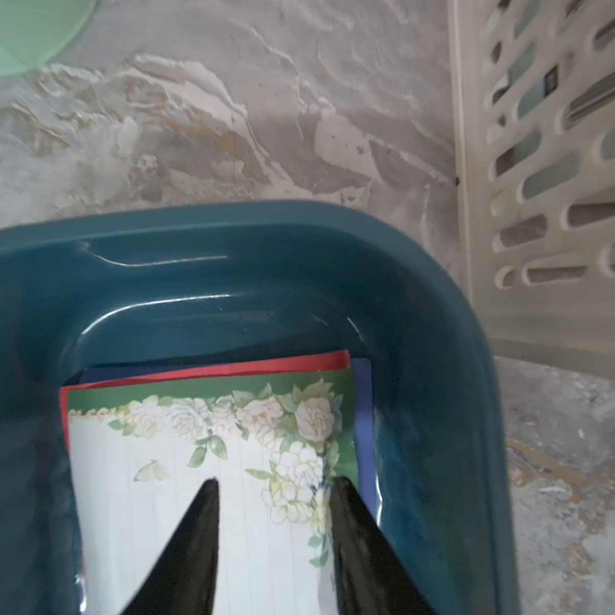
Operator: Which side of the dark teal plastic storage box at (54, 295) would you tap to send it toward the middle of the picture, left or right?
Robot: Left
Operator: When the dark teal plastic storage box at (54, 295) is dragged toward the photo's centre, which side of it trails, left or right?
Robot: Left
